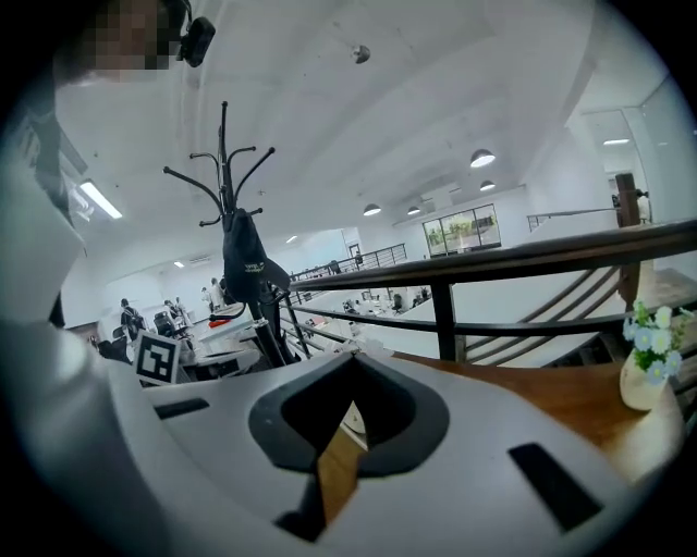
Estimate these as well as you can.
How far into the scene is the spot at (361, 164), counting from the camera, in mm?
Approximately 3735 millimetres.
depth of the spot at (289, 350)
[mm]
About 1092 millimetres from the camera.
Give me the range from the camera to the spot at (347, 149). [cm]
That's 314.2 centimetres.
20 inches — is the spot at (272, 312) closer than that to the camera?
no
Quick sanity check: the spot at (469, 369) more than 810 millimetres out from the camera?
no
